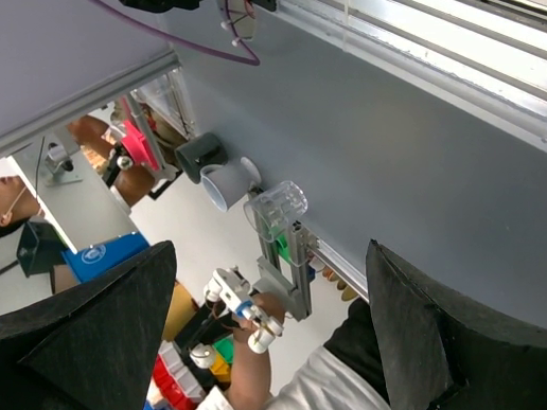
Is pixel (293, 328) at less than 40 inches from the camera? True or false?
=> False
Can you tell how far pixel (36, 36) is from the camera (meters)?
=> Around 0.680 meters
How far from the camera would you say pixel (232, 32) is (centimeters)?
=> Around 60.0 centimeters
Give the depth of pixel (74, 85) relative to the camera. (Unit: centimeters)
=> Around 77.5 centimeters
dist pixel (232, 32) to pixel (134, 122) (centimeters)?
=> Around 92.0 centimeters
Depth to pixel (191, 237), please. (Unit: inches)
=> Around 102.0 inches
